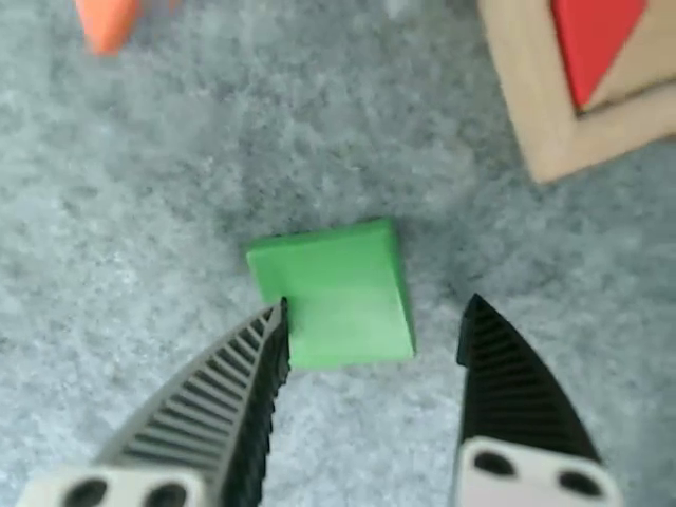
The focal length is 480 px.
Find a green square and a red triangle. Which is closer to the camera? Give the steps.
Green square: pixel (339, 277), depth ≈ 11.7 cm
Red triangle: pixel (595, 26), depth ≈ 9.2 cm
Compare the depths: 9.2 < 11.7
Closer to the camera: red triangle
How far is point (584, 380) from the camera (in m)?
0.136
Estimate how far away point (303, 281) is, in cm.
11.8
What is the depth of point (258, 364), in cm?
10.1
